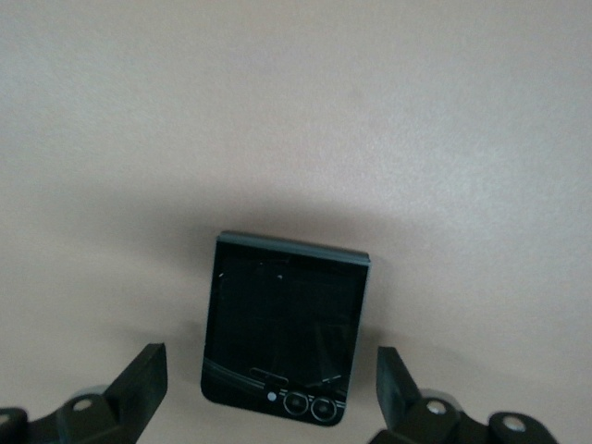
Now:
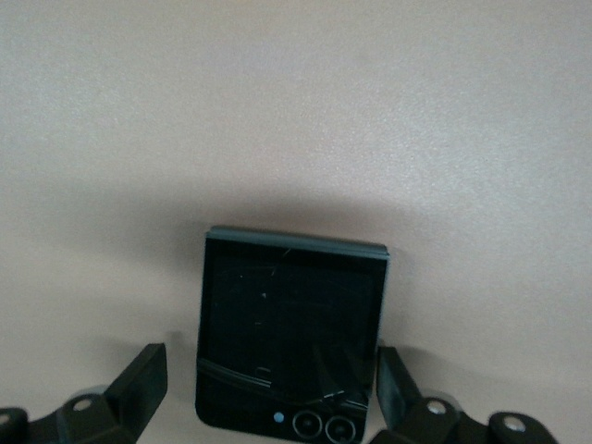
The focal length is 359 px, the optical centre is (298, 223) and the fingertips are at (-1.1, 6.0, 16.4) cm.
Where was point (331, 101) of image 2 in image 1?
[328, 129]
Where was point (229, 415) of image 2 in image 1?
[230, 393]
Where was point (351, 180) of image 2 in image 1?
[341, 197]
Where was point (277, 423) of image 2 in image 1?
[270, 401]
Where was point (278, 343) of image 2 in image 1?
[274, 333]
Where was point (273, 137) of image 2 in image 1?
[277, 157]
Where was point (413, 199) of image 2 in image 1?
[393, 215]
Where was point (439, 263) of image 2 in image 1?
[414, 270]
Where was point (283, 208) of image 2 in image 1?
[283, 218]
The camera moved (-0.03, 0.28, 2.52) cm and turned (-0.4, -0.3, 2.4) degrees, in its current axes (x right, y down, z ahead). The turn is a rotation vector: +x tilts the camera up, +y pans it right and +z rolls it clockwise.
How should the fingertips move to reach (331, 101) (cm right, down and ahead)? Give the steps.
In image 1: (328, 129)
Lens distortion: small
With the camera's turn undone = (328, 129) rotated by (0.4, 0.3, -2.4) degrees = (326, 125)
Shift in y = 125 - 101 = 24 px
Pixels from centre = 125 - 223 = -98 px
Depth = (focal length * move down - pixels from centre * move ahead) / shift = (359 * 0.28 - (-98) * 2.52) / 24 = (100.52 - (-246.96)) / 24 = 347.48 / 24 = 14.5 cm
Right of the camera = (x - centre x) * depth / focal length = (331 - 298) * 14.5 / 359 = 1.3 cm
Down from the camera = (y - centre y) * depth / focal length = (101 - 223) * 14.5 / 359 = -4.9 cm
From the fingertips = (right, down, depth) - fingertips = (1.3, -4.9, 14.5) - (-1.1, 6.0, 16.4) = (2.4, -10.9, -1.9) cm
Between the fingers? no
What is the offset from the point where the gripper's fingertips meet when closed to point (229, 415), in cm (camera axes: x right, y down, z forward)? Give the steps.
In image 1: (230, 393)
Lens distortion: small
With the camera's turn undone = (230, 393) rotated by (0.4, 0.3, -2.4) degrees = (239, 392)
Shift in y = 392 - 415 = -23 px
Pixels from centre = 392 - 223 = 169 px
Depth = (focal length * move down - pixels from centre * move ahead) / shift = (359 * 0.28 - 169 * 2.52) / (-23) = (100.52 - 425.88) / (-23) = -325.36 / (-23) = 14.1 cm
Right of the camera = (x - centre x) * depth / focal length = (229 - 298) * 14.1 / 359 = -2.7 cm
Down from the camera = (y - centre y) * depth / focal length = (415 - 223) * 14.1 / 359 = 7.5 cm
From the fingertips = (right, down, depth) - fingertips = (-2.7, 7.5, 14.1) - (-1.1, 6.0, 16.4) = (-1.6, 1.5, -2.3) cm
Between the fingers? maybe
